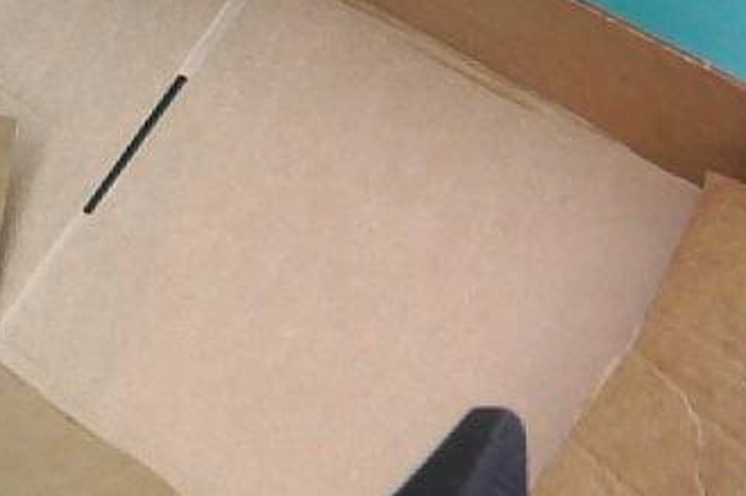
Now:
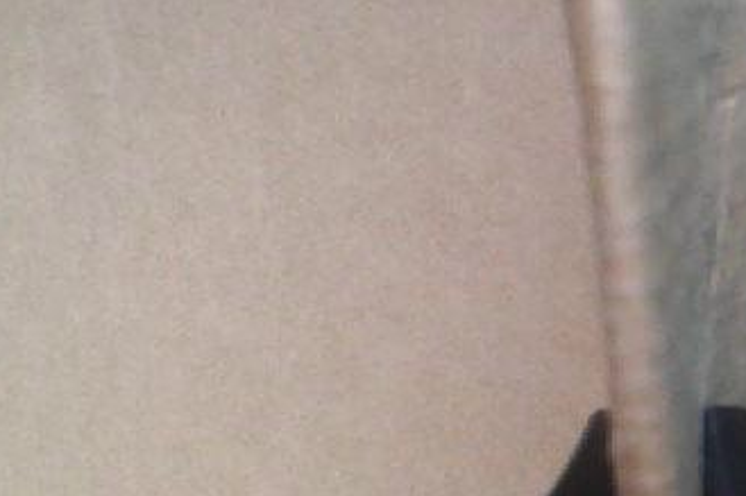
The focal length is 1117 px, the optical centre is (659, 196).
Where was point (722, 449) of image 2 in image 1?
on the gripper
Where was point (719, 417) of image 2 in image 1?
on the gripper
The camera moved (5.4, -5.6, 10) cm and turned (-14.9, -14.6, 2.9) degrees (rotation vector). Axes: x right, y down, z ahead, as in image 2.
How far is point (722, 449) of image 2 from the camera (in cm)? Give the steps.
In image 1: it moves with the camera, so can't triangulate
Estimated depth ≈ 10.7 cm
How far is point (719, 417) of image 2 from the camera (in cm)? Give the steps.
In image 1: it moves with the camera, so can't triangulate
Estimated depth ≈ 11.4 cm
